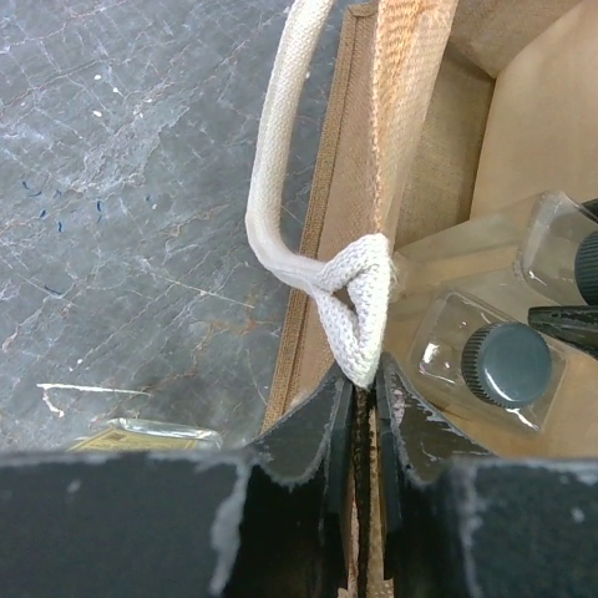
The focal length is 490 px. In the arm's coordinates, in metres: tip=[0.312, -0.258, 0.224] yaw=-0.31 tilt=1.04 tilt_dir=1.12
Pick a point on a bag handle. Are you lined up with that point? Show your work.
Bag handle: at (360, 270)
Spot straight below the gripper: (302, 365)
Gap right in the picture ~ -0.009 m (measured in the arm's xy plane; from this camera angle, the point appears right of the landing spot)
Gap up in the picture ~ 0.021 m
Picture right, in the arm's axes = (cos(yaw), sin(yaw)) = (cos(-0.31), sin(-0.31)) = (0.952, -0.305)
Picture up, in the arm's axes = (-sin(yaw), cos(yaw)) = (0.305, 0.952)
Move = gap right * picture right + gap up * picture up = -0.009 * (0.952, -0.305) + 0.021 * (0.305, 0.952) = (-0.002, 0.023) m
Goal = tip + move = (0.312, -0.258) + (-0.002, 0.023) = (0.310, -0.235) m
Distance to move = sqrt((-0.002)**2 + 0.023**2) = 0.023 m
Lined up (within 0.02 m)? 0.023 >= 0.02, so no
